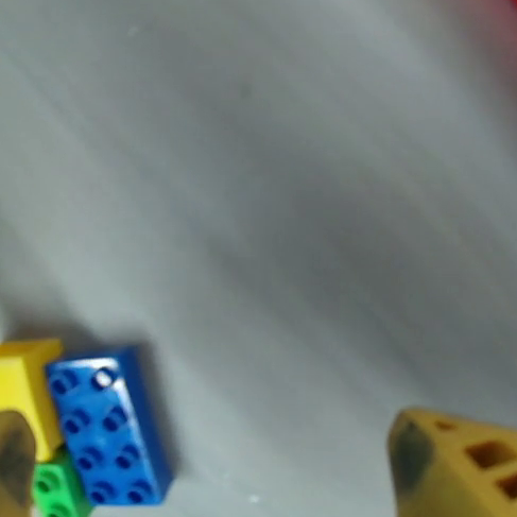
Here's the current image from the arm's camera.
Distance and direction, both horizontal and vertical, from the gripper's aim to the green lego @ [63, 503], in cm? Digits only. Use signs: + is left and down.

6.2, 7.5

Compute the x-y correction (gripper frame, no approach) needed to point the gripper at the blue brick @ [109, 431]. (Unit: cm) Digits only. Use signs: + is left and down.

4.0, 4.7

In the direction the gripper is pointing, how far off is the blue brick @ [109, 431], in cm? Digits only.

3.4

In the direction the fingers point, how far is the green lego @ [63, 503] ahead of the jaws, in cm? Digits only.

1.4

